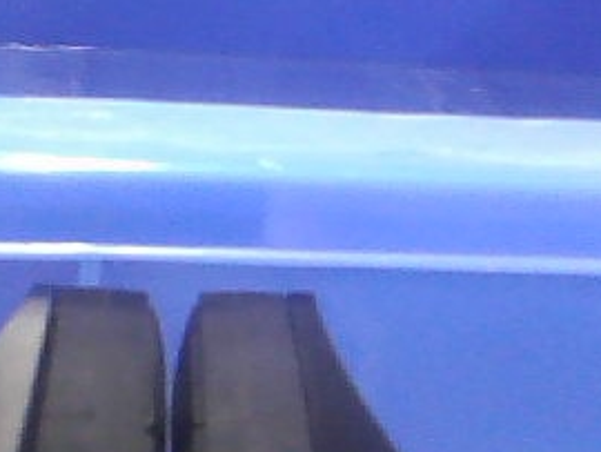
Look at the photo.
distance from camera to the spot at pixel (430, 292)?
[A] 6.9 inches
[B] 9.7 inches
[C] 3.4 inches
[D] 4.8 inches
A

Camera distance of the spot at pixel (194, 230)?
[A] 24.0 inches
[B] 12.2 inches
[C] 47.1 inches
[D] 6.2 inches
D

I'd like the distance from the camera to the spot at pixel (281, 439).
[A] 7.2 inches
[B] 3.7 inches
B

